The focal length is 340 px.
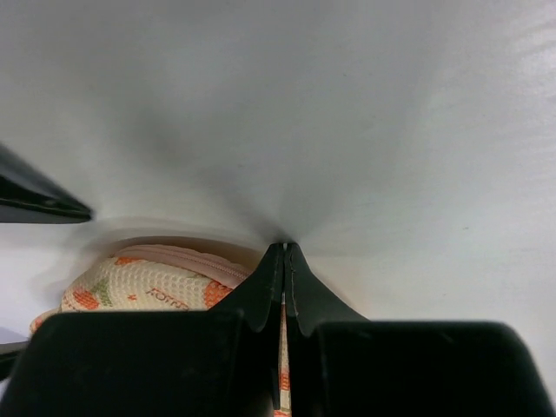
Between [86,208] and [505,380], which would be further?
[86,208]

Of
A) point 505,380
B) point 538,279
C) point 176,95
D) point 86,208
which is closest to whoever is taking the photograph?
point 505,380

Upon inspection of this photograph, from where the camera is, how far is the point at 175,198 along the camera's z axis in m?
0.137

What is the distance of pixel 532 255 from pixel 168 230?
5.79 inches

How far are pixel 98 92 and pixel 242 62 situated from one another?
0.049 m

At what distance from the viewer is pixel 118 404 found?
0.029m

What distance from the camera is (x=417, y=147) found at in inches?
3.62

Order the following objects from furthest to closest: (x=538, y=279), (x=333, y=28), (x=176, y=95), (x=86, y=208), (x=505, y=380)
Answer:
(x=86, y=208) → (x=538, y=279) → (x=176, y=95) → (x=333, y=28) → (x=505, y=380)

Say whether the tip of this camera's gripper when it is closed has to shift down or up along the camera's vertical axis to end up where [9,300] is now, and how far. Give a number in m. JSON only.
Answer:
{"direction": "down", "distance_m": 0.078}

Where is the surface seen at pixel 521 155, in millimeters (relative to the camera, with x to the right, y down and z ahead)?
(62, -14, 87)

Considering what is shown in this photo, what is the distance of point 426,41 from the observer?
7.1 cm

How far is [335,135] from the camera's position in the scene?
3.73 inches

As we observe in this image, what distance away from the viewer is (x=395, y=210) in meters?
0.114

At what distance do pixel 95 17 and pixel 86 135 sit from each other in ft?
0.156

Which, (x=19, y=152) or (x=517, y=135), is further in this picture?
(x=19, y=152)

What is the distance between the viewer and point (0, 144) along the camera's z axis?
0.135 m

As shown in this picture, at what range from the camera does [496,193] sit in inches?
3.87

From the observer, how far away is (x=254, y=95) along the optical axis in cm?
9.0

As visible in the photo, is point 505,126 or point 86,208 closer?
point 505,126

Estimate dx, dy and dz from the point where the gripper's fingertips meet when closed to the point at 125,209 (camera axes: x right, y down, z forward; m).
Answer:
(-0.072, -0.019, 0.003)

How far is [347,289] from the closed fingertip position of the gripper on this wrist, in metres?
0.041

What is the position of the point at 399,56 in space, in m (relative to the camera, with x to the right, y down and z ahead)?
(0.026, -0.034, 0.074)

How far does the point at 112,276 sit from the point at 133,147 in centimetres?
7.5

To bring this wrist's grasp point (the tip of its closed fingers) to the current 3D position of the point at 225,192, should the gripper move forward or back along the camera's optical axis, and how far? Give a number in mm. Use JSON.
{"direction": "back", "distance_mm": 23}

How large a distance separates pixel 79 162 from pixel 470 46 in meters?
0.135

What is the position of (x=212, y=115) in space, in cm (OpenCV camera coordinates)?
(-2.0, -2.7, 9.9)
